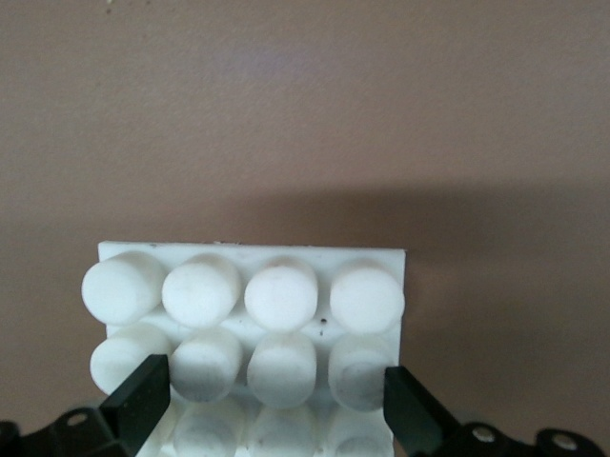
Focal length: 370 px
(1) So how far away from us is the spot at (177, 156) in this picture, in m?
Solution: I'd estimate 0.165 m.
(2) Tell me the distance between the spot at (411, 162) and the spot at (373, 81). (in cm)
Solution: Roughly 3.7 cm.
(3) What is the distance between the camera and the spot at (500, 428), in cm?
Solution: It's about 17.5 cm away.
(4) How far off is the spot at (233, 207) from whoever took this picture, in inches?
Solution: The spot at (233, 207) sits about 6.6 in away.
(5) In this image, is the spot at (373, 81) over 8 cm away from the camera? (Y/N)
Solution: Y
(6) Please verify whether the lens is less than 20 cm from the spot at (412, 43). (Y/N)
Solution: Y
